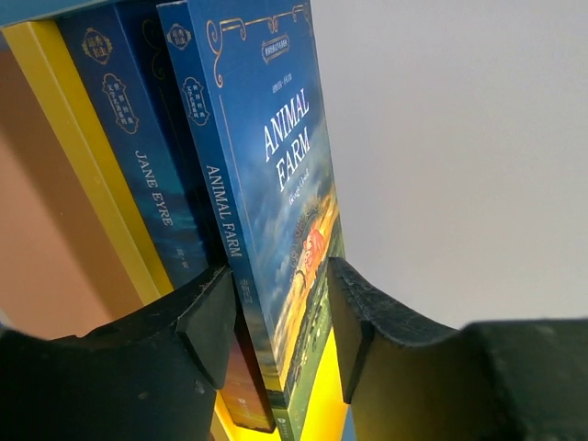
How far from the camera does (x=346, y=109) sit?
45.0 cm

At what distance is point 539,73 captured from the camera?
14.53 inches

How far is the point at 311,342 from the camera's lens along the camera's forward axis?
0.704 ft

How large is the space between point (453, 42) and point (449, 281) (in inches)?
12.77

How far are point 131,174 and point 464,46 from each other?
38.5 cm

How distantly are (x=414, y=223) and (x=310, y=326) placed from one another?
0.340 m

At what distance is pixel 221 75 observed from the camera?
107 millimetres

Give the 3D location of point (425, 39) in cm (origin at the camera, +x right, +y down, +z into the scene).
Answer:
(14.0, -20.2, 38.5)

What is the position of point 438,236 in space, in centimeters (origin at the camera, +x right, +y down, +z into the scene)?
(19.9, 1.5, 50.2)

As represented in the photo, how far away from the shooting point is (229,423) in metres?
0.194

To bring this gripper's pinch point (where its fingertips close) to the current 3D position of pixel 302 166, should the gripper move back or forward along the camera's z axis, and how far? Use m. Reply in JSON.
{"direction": "forward", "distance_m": 0.038}

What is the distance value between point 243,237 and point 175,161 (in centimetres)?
3.4

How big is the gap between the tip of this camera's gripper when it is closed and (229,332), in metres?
0.034

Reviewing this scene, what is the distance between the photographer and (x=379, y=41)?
15.74 inches

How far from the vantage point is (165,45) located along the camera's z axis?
11.3 cm

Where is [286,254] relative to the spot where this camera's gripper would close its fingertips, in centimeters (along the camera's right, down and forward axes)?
(0.1, -0.3, 1.7)

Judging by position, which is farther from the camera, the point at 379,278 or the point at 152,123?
the point at 379,278

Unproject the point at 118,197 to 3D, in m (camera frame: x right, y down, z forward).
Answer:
(-0.063, -0.010, 0.127)

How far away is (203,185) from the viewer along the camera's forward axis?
5.25 inches

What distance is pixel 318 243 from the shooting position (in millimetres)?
222

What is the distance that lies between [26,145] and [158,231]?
150 millimetres

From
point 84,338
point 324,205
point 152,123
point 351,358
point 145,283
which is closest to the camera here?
point 84,338

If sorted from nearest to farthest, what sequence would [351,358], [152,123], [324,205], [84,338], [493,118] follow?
[84,338] → [351,358] → [152,123] → [324,205] → [493,118]

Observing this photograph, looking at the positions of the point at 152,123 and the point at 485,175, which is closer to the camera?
the point at 152,123

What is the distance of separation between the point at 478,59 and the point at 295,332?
36.1 cm

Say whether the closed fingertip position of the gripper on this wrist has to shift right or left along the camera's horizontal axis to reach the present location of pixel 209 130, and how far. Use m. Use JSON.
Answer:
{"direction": "left", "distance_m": 0.020}

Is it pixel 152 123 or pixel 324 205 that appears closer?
pixel 152 123
